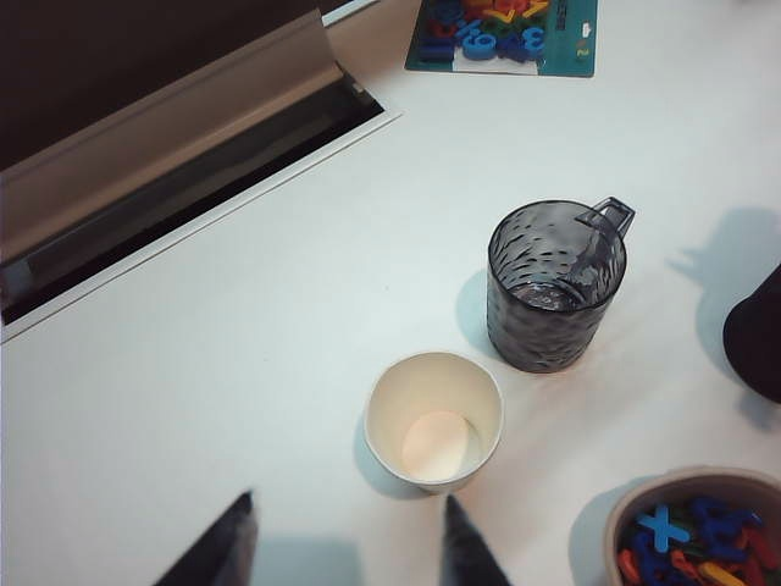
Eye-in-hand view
Tell me which way, left or right, the TCP should go for the paper cup seen at x=435, y=409.
(a) left
(b) right
b

With 140 millimetres more along my pointing direction, would I still be short of the paper cup seen at x=435, y=409?
(a) Yes
(b) No
a

